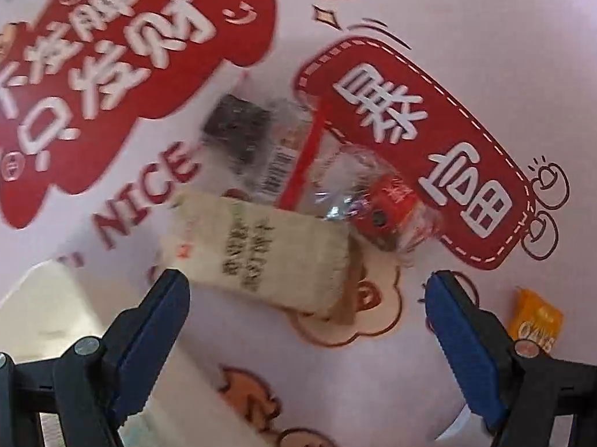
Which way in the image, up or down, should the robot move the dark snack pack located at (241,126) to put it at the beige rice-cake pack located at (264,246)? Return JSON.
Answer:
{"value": "down"}
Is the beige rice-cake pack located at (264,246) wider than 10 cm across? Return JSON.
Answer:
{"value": false}
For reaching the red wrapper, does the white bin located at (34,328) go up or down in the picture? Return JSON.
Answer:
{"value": "up"}
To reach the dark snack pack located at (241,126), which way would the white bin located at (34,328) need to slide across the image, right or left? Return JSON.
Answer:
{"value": "right"}
